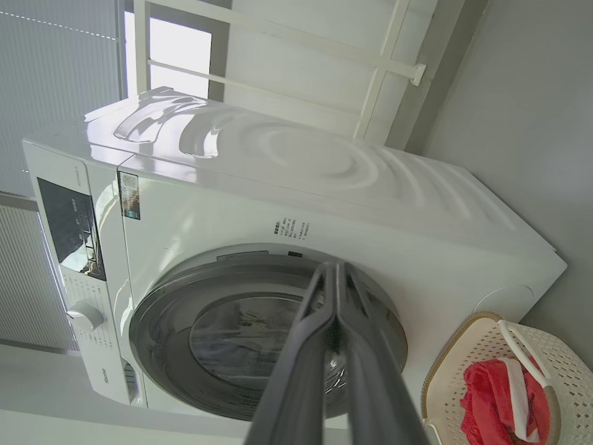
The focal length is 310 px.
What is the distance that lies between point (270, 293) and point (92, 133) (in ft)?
1.11

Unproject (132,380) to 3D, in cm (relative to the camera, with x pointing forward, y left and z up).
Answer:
(62.1, 32.5, -31.4)

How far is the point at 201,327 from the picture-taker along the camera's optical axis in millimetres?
529

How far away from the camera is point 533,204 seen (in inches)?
22.47

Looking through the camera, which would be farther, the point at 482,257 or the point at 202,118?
the point at 202,118

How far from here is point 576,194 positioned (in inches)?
18.76

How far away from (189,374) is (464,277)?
51.5 centimetres

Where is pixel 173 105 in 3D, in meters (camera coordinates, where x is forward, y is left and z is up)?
(0.617, 0.242, 0.232)

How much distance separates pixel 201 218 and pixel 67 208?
0.18 metres

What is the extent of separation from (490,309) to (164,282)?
1.713ft

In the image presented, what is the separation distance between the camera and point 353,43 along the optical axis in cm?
109.7

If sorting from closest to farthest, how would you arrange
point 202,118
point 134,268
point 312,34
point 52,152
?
1. point 52,152
2. point 134,268
3. point 202,118
4. point 312,34

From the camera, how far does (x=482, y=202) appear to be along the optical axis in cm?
55.0

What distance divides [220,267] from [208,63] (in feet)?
3.38

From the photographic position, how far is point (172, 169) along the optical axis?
16.33 inches

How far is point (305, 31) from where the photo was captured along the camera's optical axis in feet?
3.57

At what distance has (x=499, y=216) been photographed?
51.3cm

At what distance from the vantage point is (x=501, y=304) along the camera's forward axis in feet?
1.54

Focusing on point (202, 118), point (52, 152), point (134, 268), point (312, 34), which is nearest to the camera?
point (52, 152)

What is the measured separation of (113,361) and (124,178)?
1.284 ft

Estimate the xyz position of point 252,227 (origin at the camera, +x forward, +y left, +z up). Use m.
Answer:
(0.432, 0.062, -0.007)

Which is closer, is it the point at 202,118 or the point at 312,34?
the point at 202,118

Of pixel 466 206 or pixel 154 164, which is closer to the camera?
pixel 154 164
